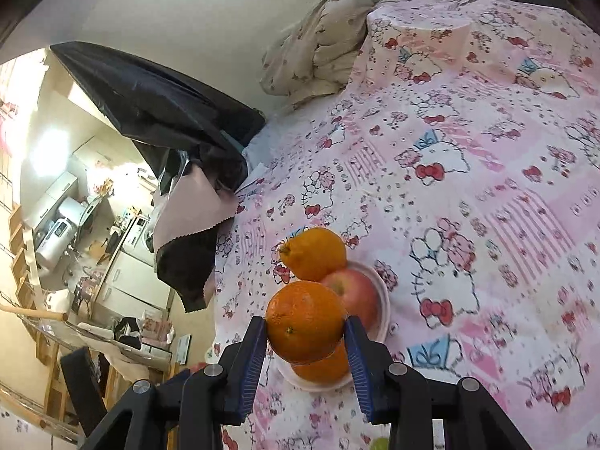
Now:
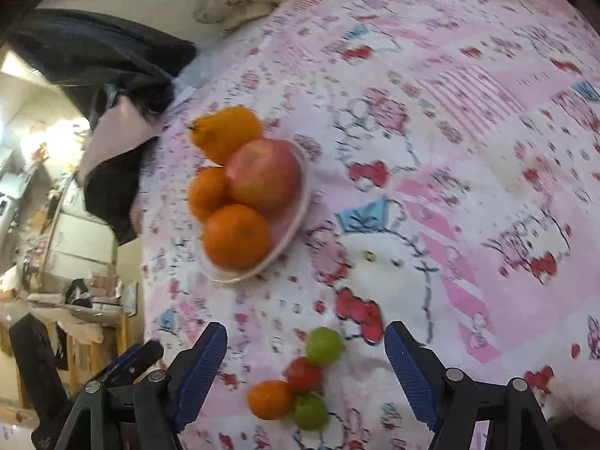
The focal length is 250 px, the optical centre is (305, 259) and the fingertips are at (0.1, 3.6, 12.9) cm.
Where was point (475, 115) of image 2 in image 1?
[531, 258]
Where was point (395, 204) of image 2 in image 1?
[455, 343]
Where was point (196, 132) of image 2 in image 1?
[285, 253]
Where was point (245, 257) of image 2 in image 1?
[325, 373]
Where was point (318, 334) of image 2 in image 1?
[380, 441]
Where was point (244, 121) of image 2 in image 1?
[330, 247]
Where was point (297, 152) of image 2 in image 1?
[377, 281]
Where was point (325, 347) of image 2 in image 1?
out of view
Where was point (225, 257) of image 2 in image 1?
[306, 369]
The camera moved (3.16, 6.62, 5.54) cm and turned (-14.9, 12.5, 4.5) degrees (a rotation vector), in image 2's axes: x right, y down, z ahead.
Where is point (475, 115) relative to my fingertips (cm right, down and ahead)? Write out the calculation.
Match in image 1: (531, 258)
Lens distortion: too large to triangulate
Depth by eye ≈ 16.8 cm
Right of the camera ≈ 16.4 cm
Down from the camera ≈ -13.9 cm
From the fingertips = (right, down, depth) - fingertips = (16.4, -13.9, 16.8) - (0.1, 3.6, 12.9) = (16.3, -17.5, 3.9) cm
Between the fingers? no
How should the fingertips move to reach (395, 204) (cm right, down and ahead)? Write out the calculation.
Match in image 1: (455, 343)
Lens distortion: too large to triangulate
Depth by eye ≈ 21.0 cm
Right of the camera ≈ 8.1 cm
Down from the camera ≈ -5.0 cm
From the fingertips = (right, down, depth) - fingertips = (8.1, -5.0, 21.0) - (0.1, 3.6, 12.9) = (8.0, -8.6, 8.1) cm
Between the fingers? no
